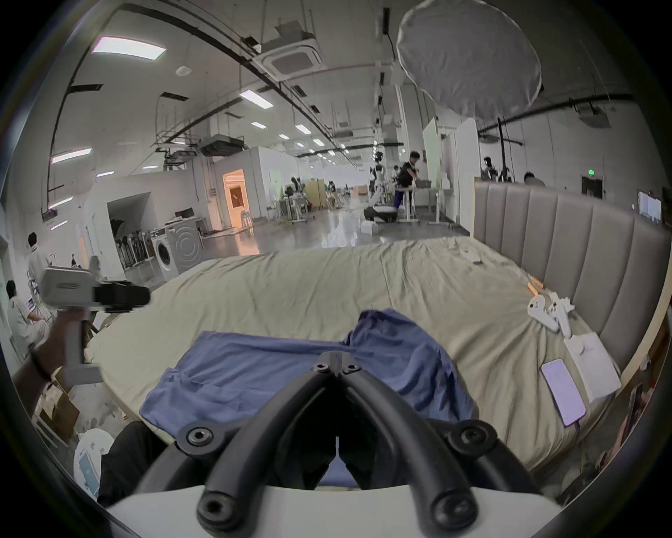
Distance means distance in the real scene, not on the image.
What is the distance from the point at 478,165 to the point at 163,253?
4.55m

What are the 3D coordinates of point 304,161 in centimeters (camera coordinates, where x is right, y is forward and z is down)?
(-121.9, 689.6, -415.8)

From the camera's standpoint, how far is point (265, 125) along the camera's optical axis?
6.10m

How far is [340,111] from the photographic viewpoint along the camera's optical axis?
629.8 cm

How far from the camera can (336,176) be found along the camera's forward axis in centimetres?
699.3

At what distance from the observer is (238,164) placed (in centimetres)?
637.9

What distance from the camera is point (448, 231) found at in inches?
117.58

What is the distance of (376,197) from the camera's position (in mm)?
3993

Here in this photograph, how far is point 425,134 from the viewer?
3.56 metres

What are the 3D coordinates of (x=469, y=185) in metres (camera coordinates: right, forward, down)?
(2.011, 2.397, -1.269)

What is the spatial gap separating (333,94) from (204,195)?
246.56 inches

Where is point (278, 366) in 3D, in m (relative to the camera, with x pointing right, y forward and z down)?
(-0.130, 0.397, 0.218)

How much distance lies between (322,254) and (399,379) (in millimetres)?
846

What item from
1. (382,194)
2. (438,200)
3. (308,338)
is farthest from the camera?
(382,194)

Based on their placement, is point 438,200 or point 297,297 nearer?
point 297,297

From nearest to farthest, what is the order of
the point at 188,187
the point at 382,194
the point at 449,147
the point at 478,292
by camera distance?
the point at 478,292 < the point at 449,147 < the point at 382,194 < the point at 188,187

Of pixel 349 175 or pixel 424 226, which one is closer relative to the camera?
pixel 424 226

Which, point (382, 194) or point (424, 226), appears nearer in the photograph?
point (424, 226)

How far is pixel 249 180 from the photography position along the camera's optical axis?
658.3 cm

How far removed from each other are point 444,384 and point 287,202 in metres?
6.76

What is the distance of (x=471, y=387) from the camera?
0.882 ft

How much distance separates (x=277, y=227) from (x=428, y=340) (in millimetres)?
5732

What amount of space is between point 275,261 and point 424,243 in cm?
84.1
